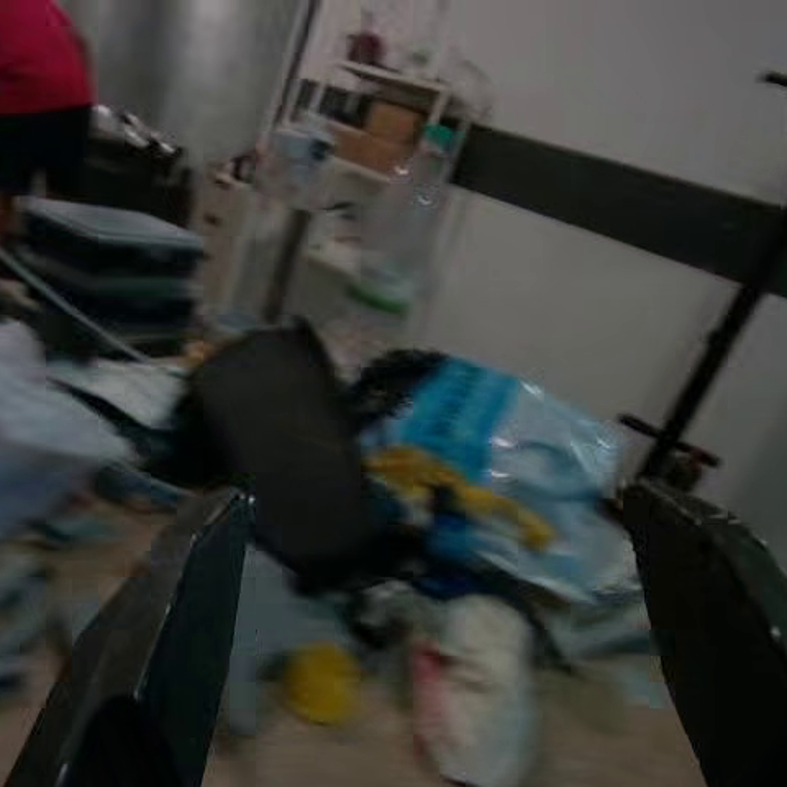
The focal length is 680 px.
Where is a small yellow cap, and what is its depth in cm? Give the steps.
Location: (287, 681)
Opposite edges: (310, 722), (328, 642)
Apparent span = √((328 − 310)² + (722 − 642)²) = 82 px
True span ≈ 3.7 cm
Distance from the camera = focal length × true span / apparent span = 680 × 3.7 / 82 = 30.7 cm
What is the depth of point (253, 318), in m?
0.738
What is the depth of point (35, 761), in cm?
6.2
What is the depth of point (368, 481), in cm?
36.7
